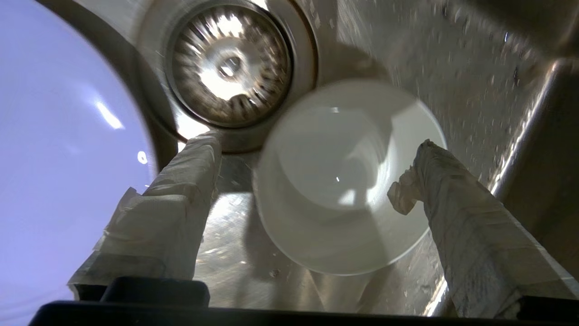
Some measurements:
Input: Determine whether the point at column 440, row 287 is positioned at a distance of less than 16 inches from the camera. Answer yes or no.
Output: Yes.
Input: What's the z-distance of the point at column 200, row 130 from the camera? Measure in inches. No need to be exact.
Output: 8 inches.
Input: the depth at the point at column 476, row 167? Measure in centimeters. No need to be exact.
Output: 25 centimeters.
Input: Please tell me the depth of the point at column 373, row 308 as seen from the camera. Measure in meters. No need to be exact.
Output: 0.26 meters.
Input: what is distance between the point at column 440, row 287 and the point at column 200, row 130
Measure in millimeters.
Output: 248 millimeters.
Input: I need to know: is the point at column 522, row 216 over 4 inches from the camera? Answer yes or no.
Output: Yes.
